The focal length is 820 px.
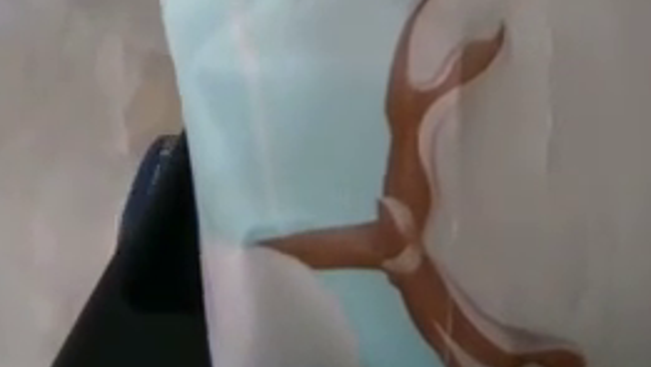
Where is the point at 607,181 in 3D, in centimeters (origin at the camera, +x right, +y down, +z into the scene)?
(2.4, 0.0, 6.8)

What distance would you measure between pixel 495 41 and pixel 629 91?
0.013 meters

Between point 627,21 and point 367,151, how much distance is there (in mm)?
25

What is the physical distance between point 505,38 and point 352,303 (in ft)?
0.084

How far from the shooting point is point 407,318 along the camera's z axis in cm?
7.0

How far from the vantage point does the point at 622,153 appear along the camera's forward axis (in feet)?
0.224

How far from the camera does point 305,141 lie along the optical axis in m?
0.070

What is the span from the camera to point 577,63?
0.066m

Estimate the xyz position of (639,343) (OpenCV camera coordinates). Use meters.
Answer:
(0.027, 0.014, 0.071)

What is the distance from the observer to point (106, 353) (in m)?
0.081

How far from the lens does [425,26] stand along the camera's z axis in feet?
0.216

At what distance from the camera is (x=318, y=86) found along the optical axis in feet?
0.227

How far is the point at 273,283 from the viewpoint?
0.237ft

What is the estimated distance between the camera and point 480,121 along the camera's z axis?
0.066 metres

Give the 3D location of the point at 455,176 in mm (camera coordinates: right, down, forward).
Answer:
(11, -1, 67)

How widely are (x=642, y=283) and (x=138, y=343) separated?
47 mm
